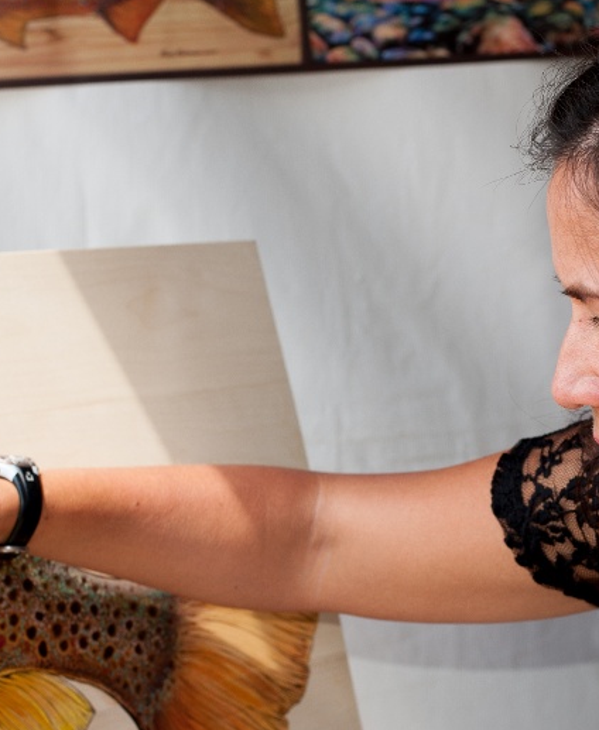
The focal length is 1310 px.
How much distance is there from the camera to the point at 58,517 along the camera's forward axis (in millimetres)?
1049

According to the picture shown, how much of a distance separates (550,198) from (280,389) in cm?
38

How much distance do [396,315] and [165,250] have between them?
0.50m

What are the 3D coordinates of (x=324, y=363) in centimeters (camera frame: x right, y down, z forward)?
(3, 0, 160)

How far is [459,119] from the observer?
1682 mm

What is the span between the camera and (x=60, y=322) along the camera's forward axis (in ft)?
3.69

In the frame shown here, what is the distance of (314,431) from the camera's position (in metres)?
1.59

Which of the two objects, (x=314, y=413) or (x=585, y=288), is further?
(x=314, y=413)

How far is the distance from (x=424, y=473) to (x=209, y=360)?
0.22 meters

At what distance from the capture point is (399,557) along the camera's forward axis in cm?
117

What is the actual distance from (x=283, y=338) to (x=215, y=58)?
334 millimetres

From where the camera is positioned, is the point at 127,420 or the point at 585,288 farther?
the point at 127,420

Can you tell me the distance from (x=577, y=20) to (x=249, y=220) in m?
0.53

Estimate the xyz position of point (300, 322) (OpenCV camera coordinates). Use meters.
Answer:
(0.00, -0.05, 1.59)

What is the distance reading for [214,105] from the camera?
1.52 metres

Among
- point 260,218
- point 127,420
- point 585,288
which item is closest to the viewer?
point 585,288

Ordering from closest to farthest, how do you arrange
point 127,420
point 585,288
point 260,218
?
1. point 585,288
2. point 127,420
3. point 260,218

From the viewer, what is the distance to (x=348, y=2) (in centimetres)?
158

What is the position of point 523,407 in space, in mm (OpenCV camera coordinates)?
(294, 56, 1728)

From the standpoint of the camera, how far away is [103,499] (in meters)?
1.08

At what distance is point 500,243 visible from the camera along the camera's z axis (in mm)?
1717

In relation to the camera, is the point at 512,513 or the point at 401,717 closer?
the point at 512,513

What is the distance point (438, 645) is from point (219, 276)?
65cm
